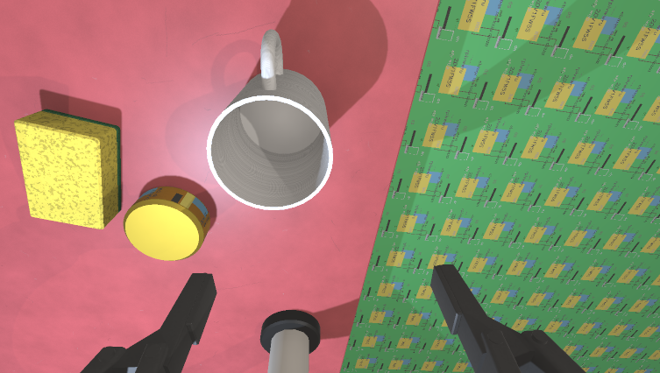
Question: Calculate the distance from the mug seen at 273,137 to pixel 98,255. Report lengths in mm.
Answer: 280 mm

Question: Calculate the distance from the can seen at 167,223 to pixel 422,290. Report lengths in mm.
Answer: 1656 mm

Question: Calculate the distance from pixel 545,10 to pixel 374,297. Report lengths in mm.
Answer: 1488 mm

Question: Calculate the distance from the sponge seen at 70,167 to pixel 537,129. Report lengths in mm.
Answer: 1522 mm

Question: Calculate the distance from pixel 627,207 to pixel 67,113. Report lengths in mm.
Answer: 2111 mm

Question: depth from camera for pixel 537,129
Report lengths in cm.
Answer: 130.7 cm

